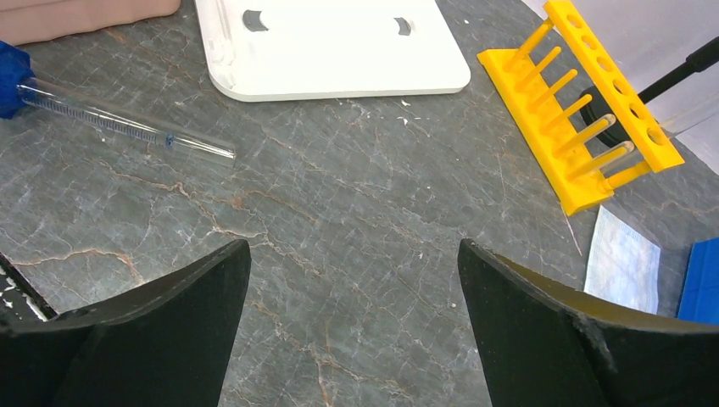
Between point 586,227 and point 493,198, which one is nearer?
point 493,198

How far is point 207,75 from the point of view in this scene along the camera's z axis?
0.34m

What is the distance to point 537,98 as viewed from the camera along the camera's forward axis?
0.46 meters

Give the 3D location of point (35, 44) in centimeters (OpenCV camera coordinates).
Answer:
(-26.6, -13.2, 30.0)

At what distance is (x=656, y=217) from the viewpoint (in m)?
0.47

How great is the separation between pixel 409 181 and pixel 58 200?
28.5cm

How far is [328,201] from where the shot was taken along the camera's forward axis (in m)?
0.33

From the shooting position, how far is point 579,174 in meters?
0.41

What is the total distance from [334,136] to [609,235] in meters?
0.34

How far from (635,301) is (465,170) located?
0.23 m

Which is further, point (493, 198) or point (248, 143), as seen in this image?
point (493, 198)

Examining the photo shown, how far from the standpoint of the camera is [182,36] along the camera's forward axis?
35.1cm

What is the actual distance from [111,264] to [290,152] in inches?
6.47

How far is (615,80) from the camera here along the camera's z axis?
0.40 m

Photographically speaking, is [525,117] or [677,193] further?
[677,193]

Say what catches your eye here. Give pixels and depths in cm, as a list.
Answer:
- pale blue face mask [623, 263]: 40.9 cm
- blue-capped tube [119, 123]: 29.5 cm

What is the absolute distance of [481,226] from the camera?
1.213 feet

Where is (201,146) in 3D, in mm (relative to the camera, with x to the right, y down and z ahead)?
(-132, -49, 309)
